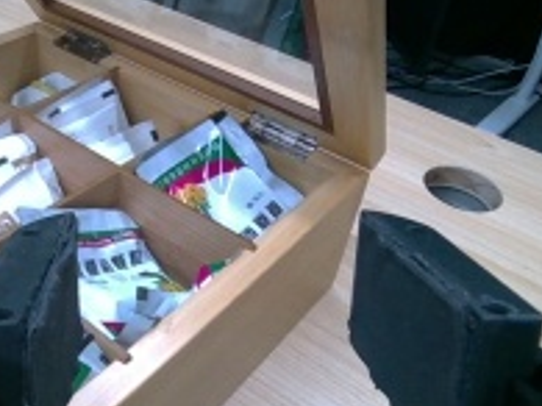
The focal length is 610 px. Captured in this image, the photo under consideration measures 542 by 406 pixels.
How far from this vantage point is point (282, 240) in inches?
9.37

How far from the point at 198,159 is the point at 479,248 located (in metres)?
0.183

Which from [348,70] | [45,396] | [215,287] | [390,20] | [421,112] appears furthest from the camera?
[390,20]

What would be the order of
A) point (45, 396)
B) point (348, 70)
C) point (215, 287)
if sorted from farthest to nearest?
point (348, 70)
point (215, 287)
point (45, 396)

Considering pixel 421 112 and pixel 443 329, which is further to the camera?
pixel 421 112

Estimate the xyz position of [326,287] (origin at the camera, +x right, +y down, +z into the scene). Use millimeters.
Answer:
(27, 44, 320)

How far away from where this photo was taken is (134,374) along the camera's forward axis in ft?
0.584

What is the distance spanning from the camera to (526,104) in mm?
1944

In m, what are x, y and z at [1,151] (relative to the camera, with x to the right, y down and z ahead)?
(-0.125, -0.024, 0.265)

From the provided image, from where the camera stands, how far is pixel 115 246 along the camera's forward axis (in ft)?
0.797

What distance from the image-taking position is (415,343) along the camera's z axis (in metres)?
0.086

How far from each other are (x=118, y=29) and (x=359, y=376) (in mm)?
220

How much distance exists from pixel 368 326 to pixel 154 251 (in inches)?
6.93

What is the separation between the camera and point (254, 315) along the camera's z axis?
0.782 ft

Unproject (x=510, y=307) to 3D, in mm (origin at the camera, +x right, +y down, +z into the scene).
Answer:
(27, 12, 76)

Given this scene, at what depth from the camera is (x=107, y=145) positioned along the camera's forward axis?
31.4cm

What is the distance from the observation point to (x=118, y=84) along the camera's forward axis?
0.331 m

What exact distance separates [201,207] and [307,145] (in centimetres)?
5.9

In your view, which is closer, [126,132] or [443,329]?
[443,329]

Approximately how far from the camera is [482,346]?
7.4 cm

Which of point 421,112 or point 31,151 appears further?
point 421,112

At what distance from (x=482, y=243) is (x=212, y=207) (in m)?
0.182

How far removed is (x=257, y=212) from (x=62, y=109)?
0.375 ft
